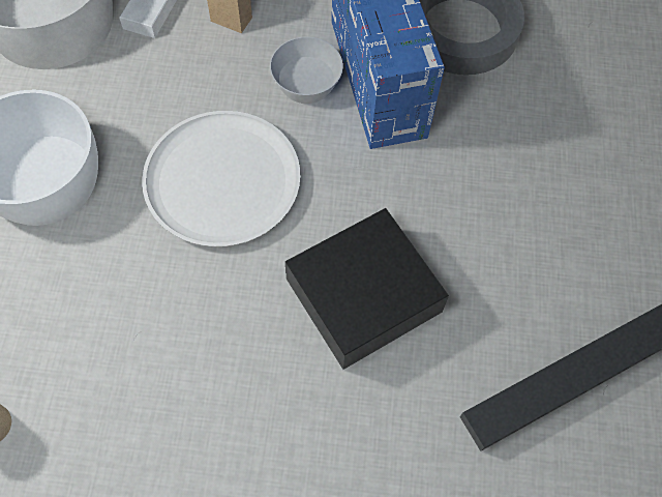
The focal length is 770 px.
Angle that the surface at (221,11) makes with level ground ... 90 degrees
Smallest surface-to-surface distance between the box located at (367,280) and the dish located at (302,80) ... 132 mm
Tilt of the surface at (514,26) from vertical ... 90 degrees
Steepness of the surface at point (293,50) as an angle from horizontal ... 70 degrees
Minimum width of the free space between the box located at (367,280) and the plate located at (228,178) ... 41 mm
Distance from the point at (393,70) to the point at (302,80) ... 135 mm
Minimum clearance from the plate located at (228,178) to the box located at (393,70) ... 66 mm
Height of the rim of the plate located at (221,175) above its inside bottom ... 8 mm
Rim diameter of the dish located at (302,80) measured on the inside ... 64 mm
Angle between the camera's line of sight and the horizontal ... 64 degrees
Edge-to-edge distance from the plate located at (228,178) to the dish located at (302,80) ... 31 mm
